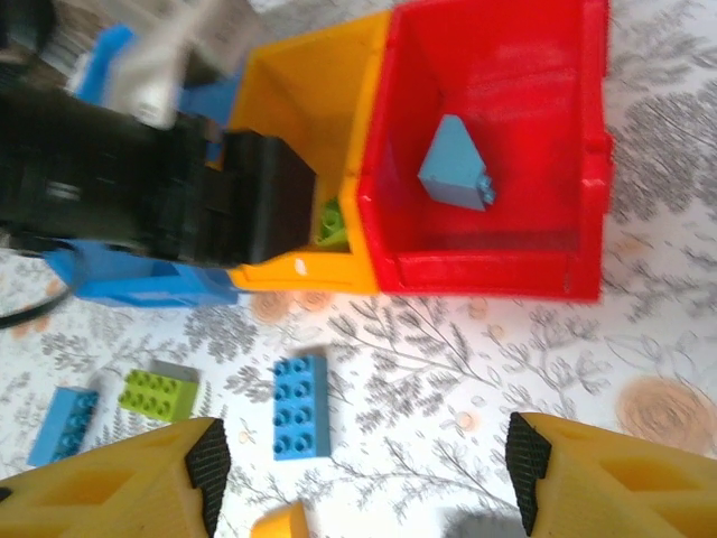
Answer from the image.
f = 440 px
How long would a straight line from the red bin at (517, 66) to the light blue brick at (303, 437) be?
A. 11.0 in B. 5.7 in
A
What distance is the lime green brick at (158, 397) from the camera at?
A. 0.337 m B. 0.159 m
A
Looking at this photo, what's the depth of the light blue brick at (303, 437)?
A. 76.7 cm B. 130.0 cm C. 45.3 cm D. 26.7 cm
D
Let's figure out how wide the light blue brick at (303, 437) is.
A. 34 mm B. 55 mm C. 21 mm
A
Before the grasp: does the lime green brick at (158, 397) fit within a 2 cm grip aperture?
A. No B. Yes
A
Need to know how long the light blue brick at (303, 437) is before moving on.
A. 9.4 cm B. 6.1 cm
B
